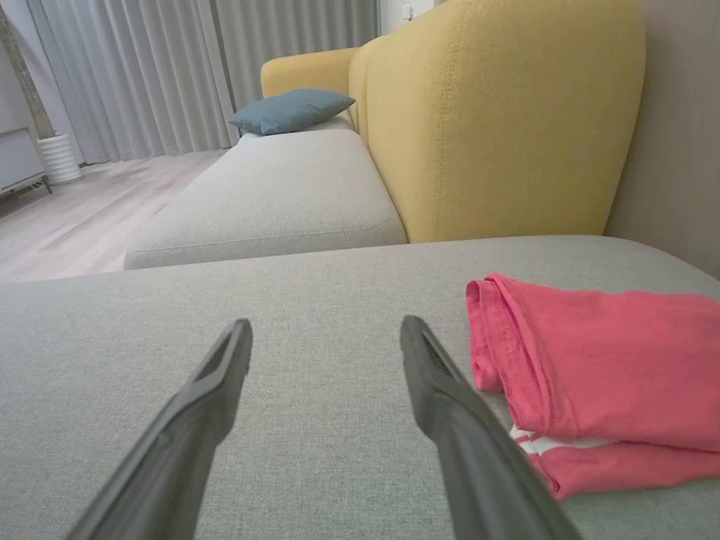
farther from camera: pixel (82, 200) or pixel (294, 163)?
Pixel (82, 200)
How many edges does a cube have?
Twelve edges
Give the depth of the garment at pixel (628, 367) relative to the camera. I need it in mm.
245 millimeters
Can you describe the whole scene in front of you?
I'm looking across a light grey sofa seat with a yellow backrest, with a folded pinkish-red cloth item on the right and a blue cushion farther back. Behind the sofa are a pale wood-look floor, long grey curtains and a white ribbed pot at the left. Two dark gripper fingers reach in from the bottom of the view.
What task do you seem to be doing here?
I seem to be folding or handling a piece of clothing on a sofa.
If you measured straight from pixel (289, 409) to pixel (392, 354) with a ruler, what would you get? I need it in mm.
95 millimeters
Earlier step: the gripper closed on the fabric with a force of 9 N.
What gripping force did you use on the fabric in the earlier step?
I used a force of 9 N.
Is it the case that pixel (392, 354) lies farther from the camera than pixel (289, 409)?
Yep
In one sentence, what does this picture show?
It shows an open gripper over a grey and yellow sofa, with a folded pinkish-red fabric item on the seat.
